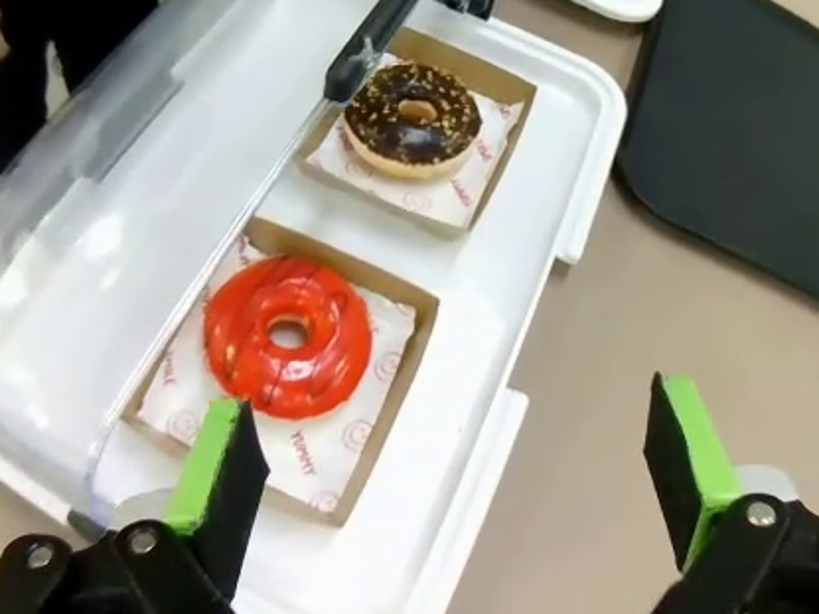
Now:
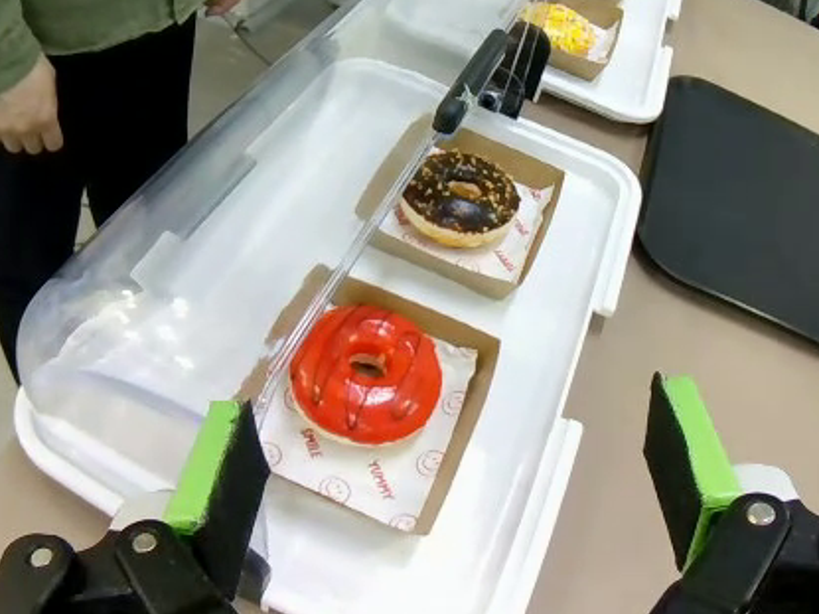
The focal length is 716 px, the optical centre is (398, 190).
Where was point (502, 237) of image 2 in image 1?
[460, 165]
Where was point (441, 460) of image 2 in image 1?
[369, 433]
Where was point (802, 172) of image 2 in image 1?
[815, 84]
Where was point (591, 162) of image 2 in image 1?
[570, 72]
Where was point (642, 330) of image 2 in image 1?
[613, 276]
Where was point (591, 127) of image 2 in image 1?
[578, 25]
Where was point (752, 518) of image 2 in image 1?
on the gripper
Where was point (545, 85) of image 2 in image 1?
out of view
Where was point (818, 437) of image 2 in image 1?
[798, 406]
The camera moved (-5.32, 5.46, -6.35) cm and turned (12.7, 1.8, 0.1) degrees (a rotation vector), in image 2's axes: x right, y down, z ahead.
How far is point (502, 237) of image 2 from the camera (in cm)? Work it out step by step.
In image 1: (460, 165)
Lens distortion: small
With the camera's turn undone = (460, 165) rotated by (-12.7, -1.8, -0.1) degrees = (438, 325)
Disparity in y = 325 - 237 = 88 px
Pixels from centre = 325 - 190 = 135 px
Depth = (focal length * move down - pixels from centre * move ahead) / disparity = (716 * 5.46 - 135 * (-6.35)) / 88 = (3909.36 - (-857.25)) / 88 = 4766.61 / 88 = 54.2 cm
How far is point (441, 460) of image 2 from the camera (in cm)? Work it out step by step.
In image 1: (369, 433)
Lens distortion: too large to triangulate
Estimated depth: about 40.9 cm
